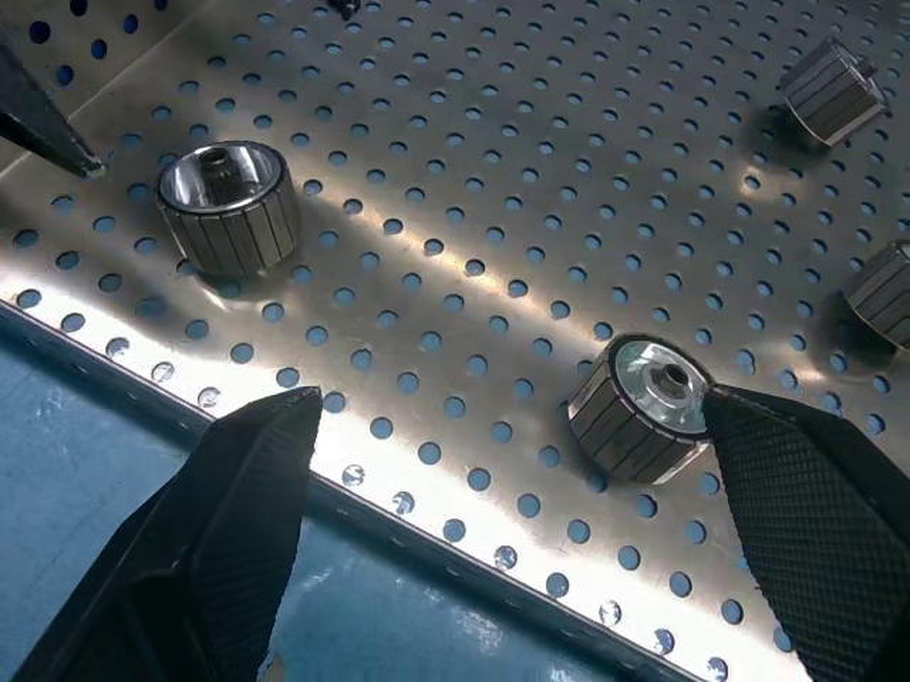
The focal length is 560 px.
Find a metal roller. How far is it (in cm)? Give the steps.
Location: (225, 195)
Edge pixels: (212, 146), (248, 274)
Span in the image = sqrt((248 - 212)**2 + (274 - 146)**2) = 133 px
True span ~ 4.0 cm
Depth = focal length * true span / span in the image = 560 * 4.0 / 133 = 16.8 cm
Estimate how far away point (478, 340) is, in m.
0.174
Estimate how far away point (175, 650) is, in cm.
6.2
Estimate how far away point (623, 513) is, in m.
0.157
